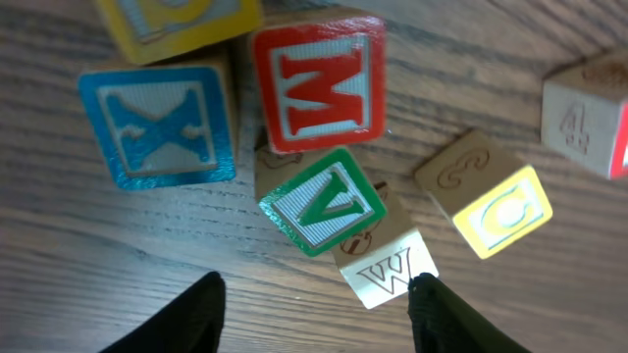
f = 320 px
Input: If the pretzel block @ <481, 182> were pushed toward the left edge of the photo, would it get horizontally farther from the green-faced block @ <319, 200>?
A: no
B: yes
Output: A
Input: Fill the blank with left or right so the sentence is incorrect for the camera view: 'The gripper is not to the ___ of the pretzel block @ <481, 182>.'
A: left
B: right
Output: A
